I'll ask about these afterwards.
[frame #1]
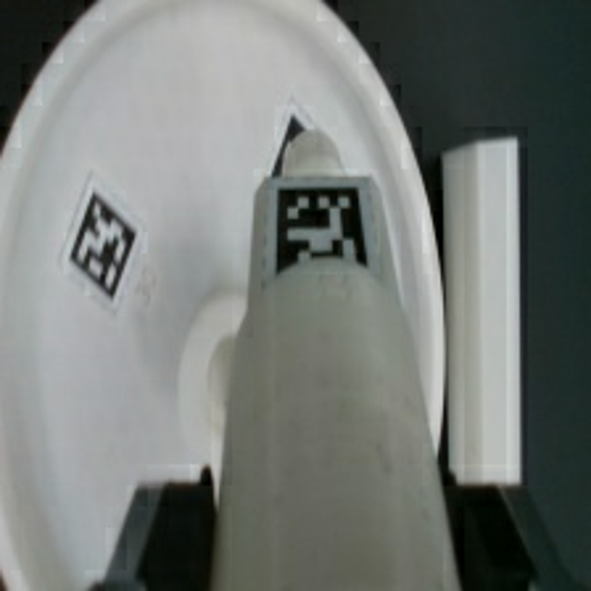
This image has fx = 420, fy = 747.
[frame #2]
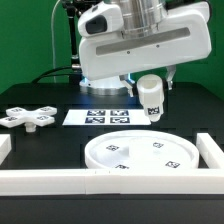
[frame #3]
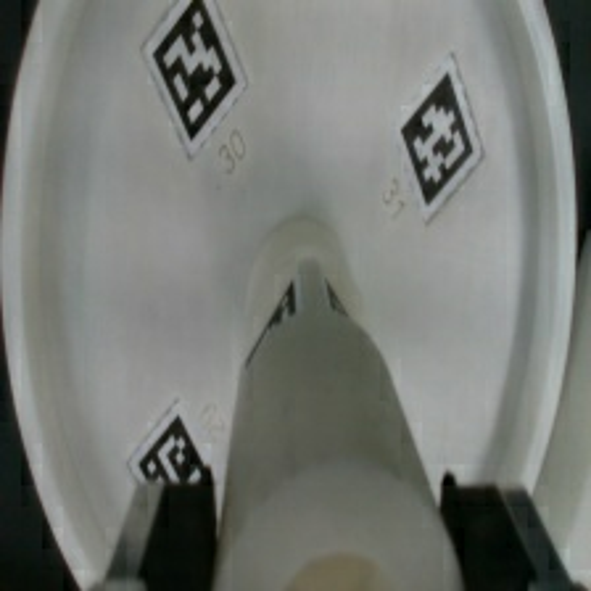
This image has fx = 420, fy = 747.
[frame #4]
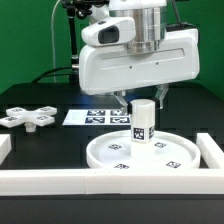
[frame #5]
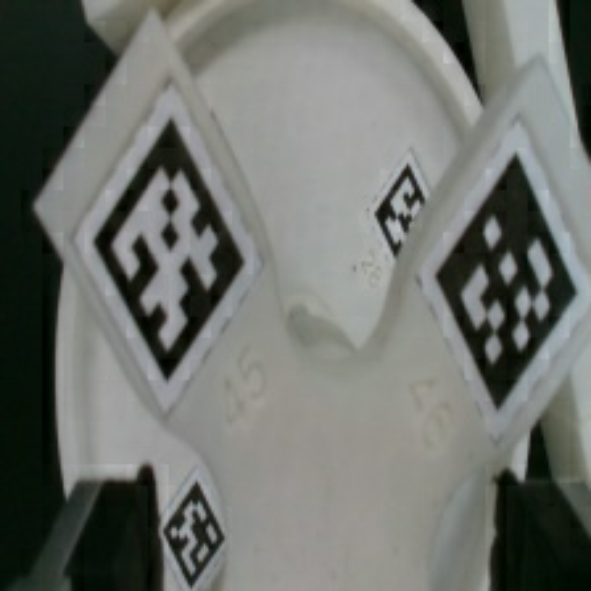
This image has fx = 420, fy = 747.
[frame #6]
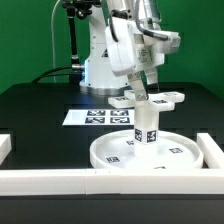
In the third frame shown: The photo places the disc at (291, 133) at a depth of 151 millimeters.
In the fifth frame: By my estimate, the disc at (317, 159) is 189 millimeters from the camera.
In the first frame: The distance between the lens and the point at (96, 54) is 171 millimeters.
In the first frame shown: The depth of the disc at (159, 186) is 183 millimeters.
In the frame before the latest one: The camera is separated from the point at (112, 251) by 77 millimeters.
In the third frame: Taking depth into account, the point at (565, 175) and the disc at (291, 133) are 98 millimeters apart.
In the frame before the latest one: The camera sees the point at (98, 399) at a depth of 183 millimeters.
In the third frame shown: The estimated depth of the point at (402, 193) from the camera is 158 millimeters.
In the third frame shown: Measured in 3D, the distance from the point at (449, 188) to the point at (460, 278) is 21 millimeters.
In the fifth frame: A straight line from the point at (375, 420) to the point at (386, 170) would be 120 millimeters long.
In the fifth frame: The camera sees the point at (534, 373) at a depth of 83 millimeters.
